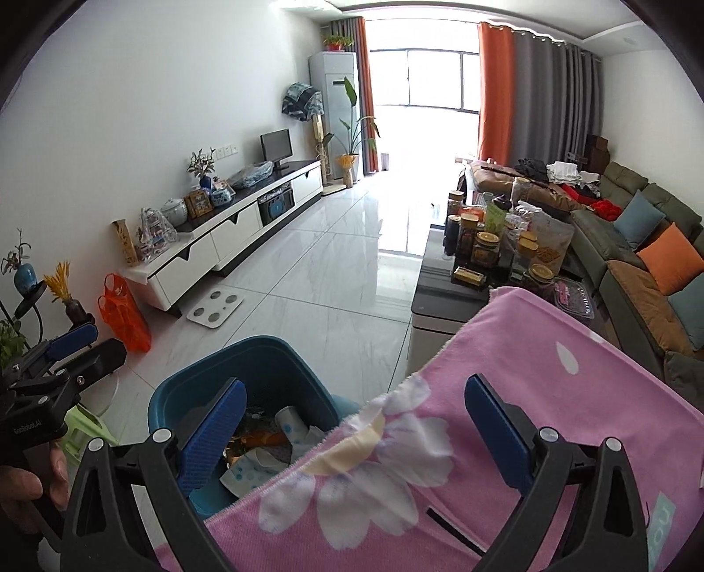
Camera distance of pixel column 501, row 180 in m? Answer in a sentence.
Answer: The depth of pixel column 501, row 180 is 1.75 metres.
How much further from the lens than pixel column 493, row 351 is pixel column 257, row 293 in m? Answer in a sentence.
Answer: The distance from the camera to pixel column 257, row 293 exceeds that to pixel column 493, row 351 by 1.28 metres.
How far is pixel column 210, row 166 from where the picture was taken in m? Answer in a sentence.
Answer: In this image, the depth of pixel column 210, row 166 is roughly 1.52 metres.
